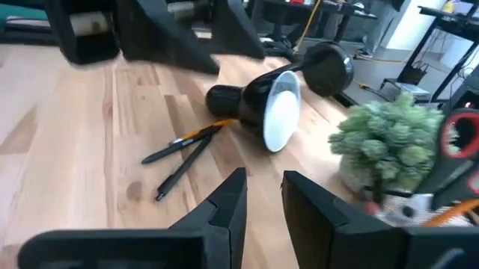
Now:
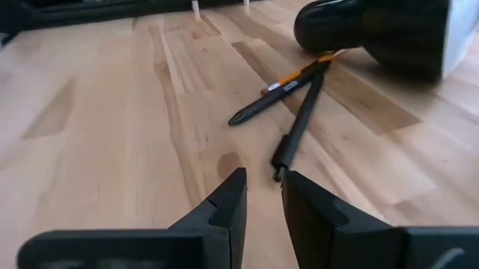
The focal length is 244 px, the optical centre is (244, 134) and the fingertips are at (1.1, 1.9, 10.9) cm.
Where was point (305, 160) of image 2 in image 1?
[177, 190]
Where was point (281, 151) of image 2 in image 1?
[165, 184]
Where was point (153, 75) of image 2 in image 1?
[100, 112]
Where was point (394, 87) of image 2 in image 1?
[251, 150]
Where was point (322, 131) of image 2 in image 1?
[195, 174]
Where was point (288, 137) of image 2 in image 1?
[172, 176]
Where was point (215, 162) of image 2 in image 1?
[126, 186]
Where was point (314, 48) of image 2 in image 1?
[216, 114]
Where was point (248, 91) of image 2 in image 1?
[162, 140]
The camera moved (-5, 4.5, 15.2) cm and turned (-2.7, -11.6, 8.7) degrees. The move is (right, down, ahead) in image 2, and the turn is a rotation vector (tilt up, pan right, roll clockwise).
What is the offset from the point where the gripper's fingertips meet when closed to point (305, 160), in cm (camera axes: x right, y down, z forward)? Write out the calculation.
Match in image 1: (177, 190)
Lens distortion: small
With the camera's turn undone = (177, 190) rotated by (2.7, 11.6, -8.7) degrees = (236, 182)
Disparity in x = 236 - 305 = -69 px
Pixels from centre = 236 - 244 = -8 px
Depth = (focal length * move right - pixels from centre * move ahead) / disparity = (244 * (-5) - (-8) * 15.2) / (-69) = (-1220 - (-121.6)) / (-69) = -1098.4 / (-69) = 15.9 cm
Right of the camera = (x - centre x) * depth / focal length = (305 - 244) * 15.9 / 244 = 4.0 cm
Down from the camera = (y - centre y) * depth / focal length = (160 - 134) * 15.9 / 244 = 1.7 cm
Offset = (right, down, depth) - fingertips = (4.0, 1.7, 15.9) - (1.1, 1.9, 10.9) = (2.9, -0.2, 5.0) cm
If I closed now, would that point be between the fingertips? no
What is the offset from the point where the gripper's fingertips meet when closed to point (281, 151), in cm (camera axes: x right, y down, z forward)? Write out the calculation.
Match in image 1: (165, 184)
Lens distortion: small
With the camera's turn undone = (165, 184) rotated by (2.7, 11.6, -8.7) degrees = (224, 178)
Disparity in x = 224 - 281 = -57 px
Pixels from centre = 224 - 244 = -20 px
Depth = (focal length * move right - pixels from centre * move ahead) / disparity = (244 * (-5) - (-20) * 15.2) / (-57) = (-1220 - (-304)) / (-57) = -916 / (-57) = 16.1 cm
Right of the camera = (x - centre x) * depth / focal length = (281 - 244) * 16.1 / 244 = 2.4 cm
Down from the camera = (y - centre y) * depth / focal length = (151 - 134) * 16.1 / 244 = 1.1 cm
Offset = (right, down, depth) - fingertips = (2.4, 1.1, 16.1) - (1.1, 1.9, 10.9) = (1.3, -0.8, 5.2) cm
If I closed now, would that point be between the fingertips? no
